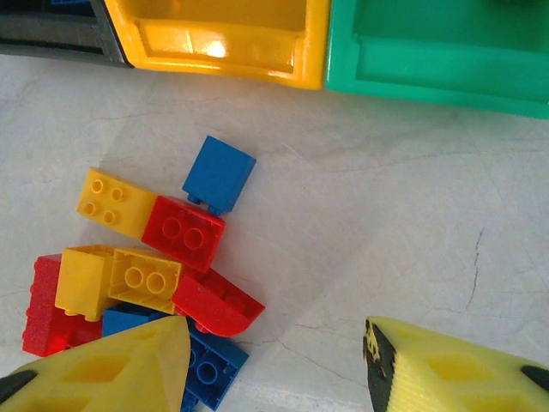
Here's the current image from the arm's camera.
Q: How far is point (x=491, y=23) from where the picture was taken, in meters?
A: 0.186 metres
Q: Tell me the distance between the camera and point (x=292, y=101). Measure in meters.
A: 0.214 metres
Q: So how far away from us is point (x=362, y=251) in this picture, in meters?
A: 0.202 metres
Q: is the camera less than 0.4 metres away from point (x=202, y=280)
A: yes
Q: How far off is point (x=173, y=374) from whoever took this picture, in meters?
A: 0.080 metres
Q: camera to point (x=408, y=112) distance pls
Measure in meters.
A: 0.198 metres
